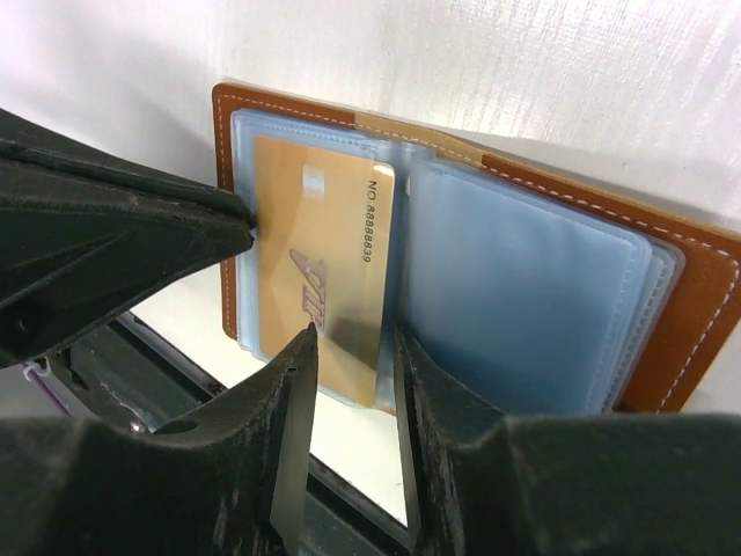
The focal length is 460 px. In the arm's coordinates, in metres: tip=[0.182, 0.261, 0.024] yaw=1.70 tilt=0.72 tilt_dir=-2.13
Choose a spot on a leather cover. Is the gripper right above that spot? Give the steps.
Leather cover: pixel (701, 315)
Going straight down, the gripper lands at: (356, 339)
Offset right in the picture ≈ 0.087 m
Offset up in the picture ≈ 0.033 m
Picture right, in the arm's axes = (cos(yaw), sin(yaw)) = (cos(1.70), sin(1.70)) = (-0.129, 0.992)
Picture up, in the arm's axes = (-sin(yaw), cos(yaw)) = (-0.992, -0.129)
Move = offset right * picture right + offset up * picture up = 0.087 * (-0.129, 0.992) + 0.033 * (-0.992, -0.129) = (-0.044, 0.082) m
Target = tip + move = (0.182, 0.261) + (-0.044, 0.082) = (0.138, 0.343) m
Length of the move = sqrt((-0.044)^2 + 0.082^2) = 0.093 m
Lined up (within 0.02 m)? 0.093 >= 0.02, so no
